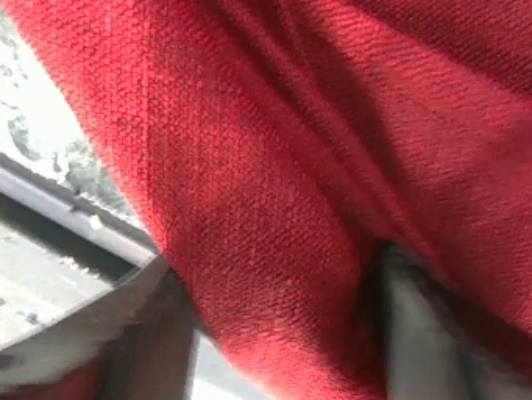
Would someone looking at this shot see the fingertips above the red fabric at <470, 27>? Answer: no
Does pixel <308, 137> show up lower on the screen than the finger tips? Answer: no
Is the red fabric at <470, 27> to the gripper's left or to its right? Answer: right
